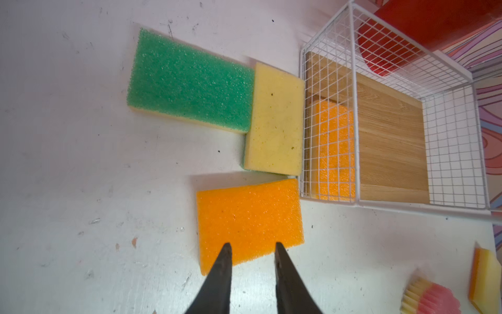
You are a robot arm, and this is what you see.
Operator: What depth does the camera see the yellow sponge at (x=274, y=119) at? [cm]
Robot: 20.3 centimeters.
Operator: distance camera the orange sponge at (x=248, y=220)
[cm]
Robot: 18.0 centimeters.
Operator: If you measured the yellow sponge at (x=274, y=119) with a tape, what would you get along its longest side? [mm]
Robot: 115 millimeters.
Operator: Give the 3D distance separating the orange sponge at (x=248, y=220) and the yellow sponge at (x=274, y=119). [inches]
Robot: 4.2 inches.
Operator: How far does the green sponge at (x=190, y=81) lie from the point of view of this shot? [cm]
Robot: 17.1 centimeters.
